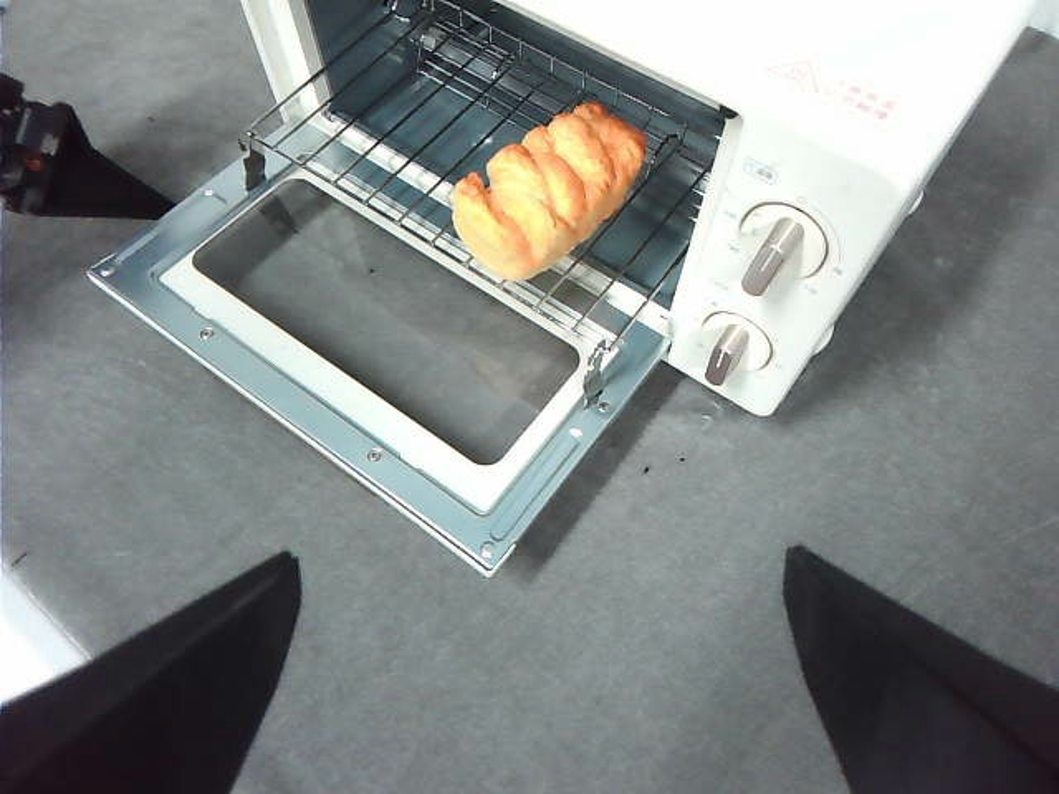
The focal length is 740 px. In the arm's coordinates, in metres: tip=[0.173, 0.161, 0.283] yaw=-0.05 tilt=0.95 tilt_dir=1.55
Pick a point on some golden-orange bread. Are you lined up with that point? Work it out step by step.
Golden-orange bread: at (556, 182)
Spot straight below the gripper: (556, 770)
Gap right in the image ≈ 0.000 m
Gap up in the image ≈ 0.241 m
Image right, in the arm's axes = (cos(yaw), sin(yaw)) = (cos(-0.05), sin(-0.05)) = (0.999, -0.050)
Image up, in the arm's axes = (-sin(yaw), cos(yaw)) = (0.050, 0.999)
Move = gap right · image right + gap up · image up = 0.000 · (0.999, -0.050) + 0.241 · (0.050, 0.999) = (0.012, 0.241) m
New position = tip + move = (0.173, 0.161) + (0.012, 0.241) = (0.185, 0.402) m
Distance to move = √(0.012² + 0.241²) = 0.241 m
Lined up (within 0.02 m)? 0.241 ≥ 0.02, so no
